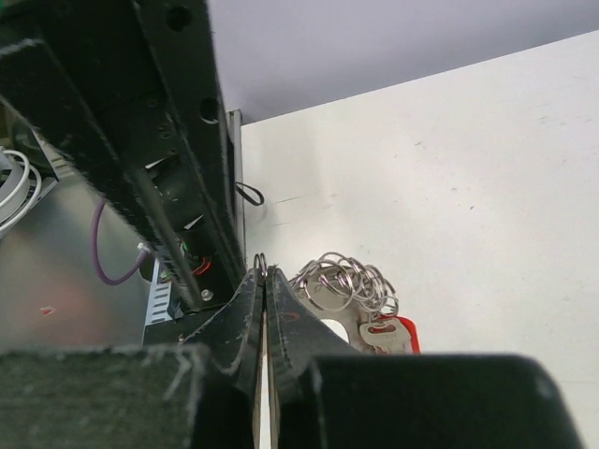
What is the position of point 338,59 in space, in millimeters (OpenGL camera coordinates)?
(66, 286, -707)

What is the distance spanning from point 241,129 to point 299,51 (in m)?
0.164

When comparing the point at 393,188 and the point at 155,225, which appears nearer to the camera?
the point at 155,225

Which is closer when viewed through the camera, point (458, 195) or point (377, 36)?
point (458, 195)

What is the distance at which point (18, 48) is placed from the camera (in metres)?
0.105

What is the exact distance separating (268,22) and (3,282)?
57.0 cm

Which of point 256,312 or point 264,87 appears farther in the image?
point 264,87

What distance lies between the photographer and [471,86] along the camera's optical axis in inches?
24.95

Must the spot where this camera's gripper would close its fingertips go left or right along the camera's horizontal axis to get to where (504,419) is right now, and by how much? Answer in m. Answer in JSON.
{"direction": "right", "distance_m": 0.028}

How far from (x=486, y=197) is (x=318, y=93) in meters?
0.384

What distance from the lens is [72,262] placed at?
56.0cm

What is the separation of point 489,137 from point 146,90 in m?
0.522

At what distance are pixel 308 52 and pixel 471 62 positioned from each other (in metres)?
0.293

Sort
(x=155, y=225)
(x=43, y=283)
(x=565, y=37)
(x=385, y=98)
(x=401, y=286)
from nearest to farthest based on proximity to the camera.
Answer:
(x=155, y=225), (x=401, y=286), (x=43, y=283), (x=385, y=98), (x=565, y=37)

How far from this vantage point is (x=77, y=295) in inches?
20.38

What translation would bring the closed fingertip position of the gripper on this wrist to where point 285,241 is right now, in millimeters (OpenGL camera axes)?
(-5, -3, -356)

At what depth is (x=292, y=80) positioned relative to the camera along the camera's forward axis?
72.6 centimetres

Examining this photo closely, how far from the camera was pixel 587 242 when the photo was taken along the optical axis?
1.391ft

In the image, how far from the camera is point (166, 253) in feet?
0.554

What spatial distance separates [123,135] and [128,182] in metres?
0.017

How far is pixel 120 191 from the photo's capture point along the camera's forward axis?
0.473ft

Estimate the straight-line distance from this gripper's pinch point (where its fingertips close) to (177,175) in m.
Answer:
0.055

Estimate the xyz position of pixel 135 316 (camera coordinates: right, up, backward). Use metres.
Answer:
(-0.201, -0.112, -0.477)

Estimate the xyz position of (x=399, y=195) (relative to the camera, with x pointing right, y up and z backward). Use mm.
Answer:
(123, 36, -517)

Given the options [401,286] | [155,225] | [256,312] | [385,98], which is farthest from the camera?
[385,98]

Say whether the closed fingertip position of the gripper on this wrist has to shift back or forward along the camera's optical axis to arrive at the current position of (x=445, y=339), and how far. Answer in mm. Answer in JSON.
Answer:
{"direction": "forward", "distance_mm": 237}

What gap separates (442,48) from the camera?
2.349 feet
